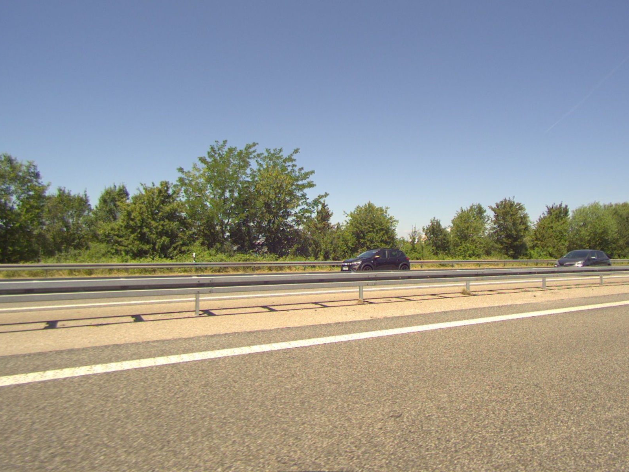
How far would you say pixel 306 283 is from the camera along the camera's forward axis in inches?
335

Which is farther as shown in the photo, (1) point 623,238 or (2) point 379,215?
(1) point 623,238

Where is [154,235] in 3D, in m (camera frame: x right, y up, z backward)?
(-11.44, 0.00, -27.81)

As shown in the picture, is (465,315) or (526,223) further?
(526,223)

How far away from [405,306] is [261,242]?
978 inches

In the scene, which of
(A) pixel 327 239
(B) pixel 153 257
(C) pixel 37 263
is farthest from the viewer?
(A) pixel 327 239

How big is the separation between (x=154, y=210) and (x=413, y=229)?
992 inches

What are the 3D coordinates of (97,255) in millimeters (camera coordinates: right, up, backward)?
(-14999, -1303, -26897)

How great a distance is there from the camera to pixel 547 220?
54.9 metres

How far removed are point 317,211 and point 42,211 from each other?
2368 centimetres

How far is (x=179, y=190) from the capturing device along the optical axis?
107 ft

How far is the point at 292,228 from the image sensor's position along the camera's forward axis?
130 ft

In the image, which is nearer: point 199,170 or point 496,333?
point 496,333

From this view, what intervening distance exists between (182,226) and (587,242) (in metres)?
57.2

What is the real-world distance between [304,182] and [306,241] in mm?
7246

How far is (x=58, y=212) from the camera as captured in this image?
1040 inches

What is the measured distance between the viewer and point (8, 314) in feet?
24.1

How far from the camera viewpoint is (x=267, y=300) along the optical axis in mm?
9314

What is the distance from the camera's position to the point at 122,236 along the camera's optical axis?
27.8m

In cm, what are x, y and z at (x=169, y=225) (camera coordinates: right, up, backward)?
(-1052, 72, -2815)

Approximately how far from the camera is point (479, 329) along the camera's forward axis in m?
6.54

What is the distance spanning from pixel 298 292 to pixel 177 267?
17.4 m

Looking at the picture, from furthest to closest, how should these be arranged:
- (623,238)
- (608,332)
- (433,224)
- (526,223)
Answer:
(623,238) > (526,223) > (433,224) > (608,332)
